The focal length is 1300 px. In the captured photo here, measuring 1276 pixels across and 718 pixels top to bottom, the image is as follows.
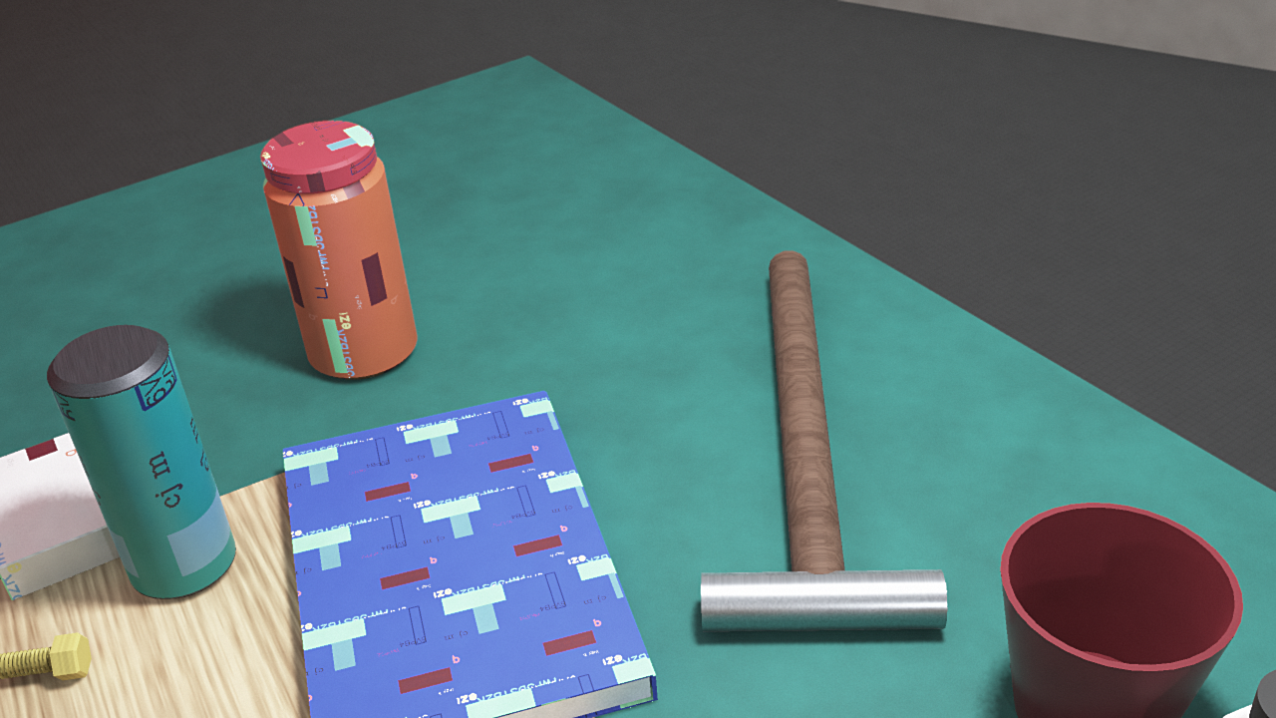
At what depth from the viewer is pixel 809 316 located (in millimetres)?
771

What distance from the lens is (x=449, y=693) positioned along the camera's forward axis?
0.564 m

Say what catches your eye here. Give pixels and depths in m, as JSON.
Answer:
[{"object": "jar", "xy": [339, 248], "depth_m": 0.724}, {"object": "hammer", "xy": [813, 510], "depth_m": 0.632}]

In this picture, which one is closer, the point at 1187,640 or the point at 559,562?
the point at 1187,640

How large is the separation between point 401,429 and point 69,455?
17.9 cm

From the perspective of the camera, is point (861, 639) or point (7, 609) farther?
point (7, 609)

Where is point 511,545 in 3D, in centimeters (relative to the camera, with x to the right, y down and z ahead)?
(-6.1, 9.1, 63.5)

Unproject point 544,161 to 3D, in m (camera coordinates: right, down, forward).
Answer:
(-0.071, -0.151, 0.997)

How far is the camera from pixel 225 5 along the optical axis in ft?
12.239

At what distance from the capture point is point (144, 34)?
11.772 feet

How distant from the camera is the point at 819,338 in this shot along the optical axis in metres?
0.789

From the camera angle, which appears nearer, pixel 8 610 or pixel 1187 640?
pixel 1187 640

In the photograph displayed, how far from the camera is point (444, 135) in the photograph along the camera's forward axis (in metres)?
1.043

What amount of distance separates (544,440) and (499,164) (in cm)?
35.9

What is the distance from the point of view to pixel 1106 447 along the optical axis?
694 millimetres

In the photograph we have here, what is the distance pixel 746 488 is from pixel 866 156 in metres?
2.187

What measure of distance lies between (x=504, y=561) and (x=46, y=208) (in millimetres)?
2524

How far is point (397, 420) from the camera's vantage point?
2.460 ft
